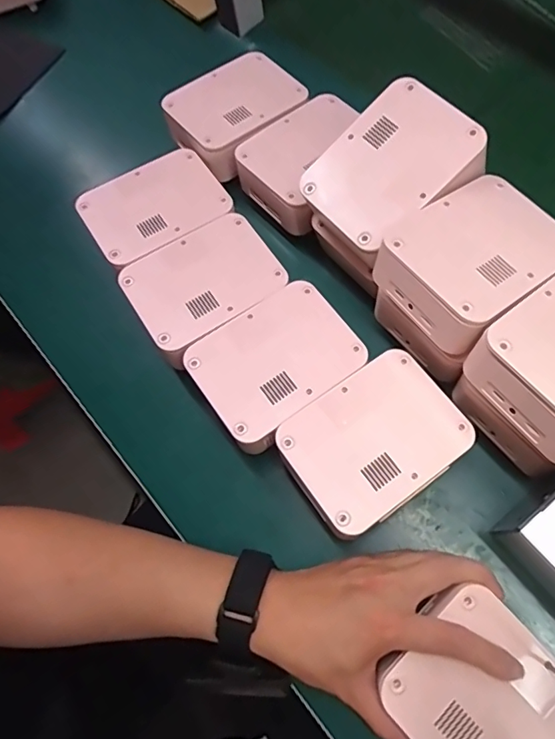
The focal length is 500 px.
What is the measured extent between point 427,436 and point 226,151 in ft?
1.076

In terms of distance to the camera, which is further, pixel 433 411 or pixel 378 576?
pixel 433 411

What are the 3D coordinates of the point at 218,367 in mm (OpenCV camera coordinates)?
(-46, -2, 406)

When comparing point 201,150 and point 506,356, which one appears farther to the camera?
point 201,150

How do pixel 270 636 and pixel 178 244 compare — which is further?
pixel 178 244

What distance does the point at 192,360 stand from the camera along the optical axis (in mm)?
410

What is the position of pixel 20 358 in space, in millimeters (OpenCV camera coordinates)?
(-477, -21, 982)

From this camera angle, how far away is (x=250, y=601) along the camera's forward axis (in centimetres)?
33.7

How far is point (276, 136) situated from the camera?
48.5cm

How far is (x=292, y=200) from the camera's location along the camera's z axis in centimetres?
44.8

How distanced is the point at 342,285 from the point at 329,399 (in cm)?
17.2

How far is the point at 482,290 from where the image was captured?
330mm

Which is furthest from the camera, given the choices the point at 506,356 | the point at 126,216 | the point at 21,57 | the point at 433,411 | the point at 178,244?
the point at 21,57

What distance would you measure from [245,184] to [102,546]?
1.132 ft

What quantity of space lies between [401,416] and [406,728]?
197mm

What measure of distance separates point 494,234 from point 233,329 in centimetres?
21.5

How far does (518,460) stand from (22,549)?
36.1 centimetres

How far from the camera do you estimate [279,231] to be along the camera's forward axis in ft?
1.646

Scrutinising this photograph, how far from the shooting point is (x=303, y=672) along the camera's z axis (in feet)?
1.061

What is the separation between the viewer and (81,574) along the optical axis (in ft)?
1.162

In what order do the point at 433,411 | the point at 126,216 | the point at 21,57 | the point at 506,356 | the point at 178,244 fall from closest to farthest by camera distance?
the point at 506,356 → the point at 433,411 → the point at 178,244 → the point at 126,216 → the point at 21,57

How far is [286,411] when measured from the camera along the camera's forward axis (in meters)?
0.389

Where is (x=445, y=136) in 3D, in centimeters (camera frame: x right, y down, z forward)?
(12.9, -17.8, 37.3)
